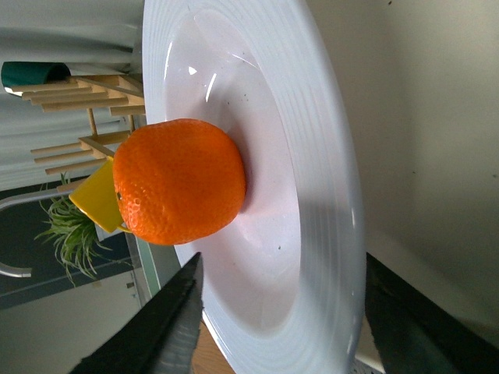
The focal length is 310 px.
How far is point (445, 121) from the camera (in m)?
0.07
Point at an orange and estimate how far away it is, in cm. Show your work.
Pixel: (180, 181)
Edges: (116, 194), (245, 168)
Size in the image = sqrt((245 - 116)^2 + (194 - 168)^2) = 132 px
Real size: about 6.5 cm
Distance = focal length * real size / size in the image = 310 * 6.5 / 132 = 15.3 cm
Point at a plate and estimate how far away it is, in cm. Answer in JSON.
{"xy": [312, 156], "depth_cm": 7.6}
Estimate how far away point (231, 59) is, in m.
0.15
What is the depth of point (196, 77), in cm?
18.0
